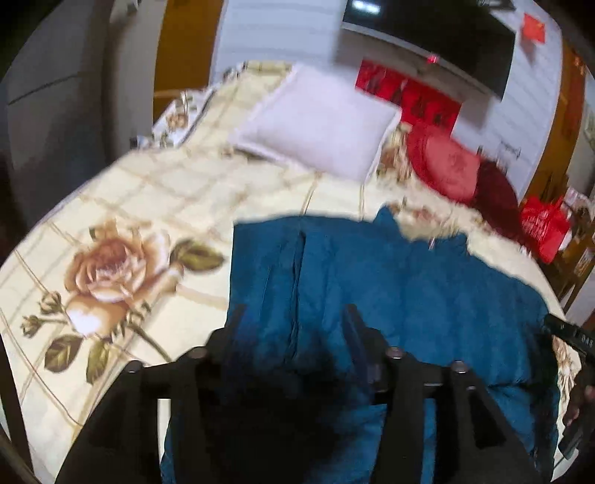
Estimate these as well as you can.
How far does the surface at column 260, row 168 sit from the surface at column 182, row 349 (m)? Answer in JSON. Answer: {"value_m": 0.432}
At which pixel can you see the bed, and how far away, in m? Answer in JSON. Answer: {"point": [156, 193], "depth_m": 0.343}
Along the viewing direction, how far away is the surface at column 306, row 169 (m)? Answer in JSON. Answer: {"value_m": 0.543}
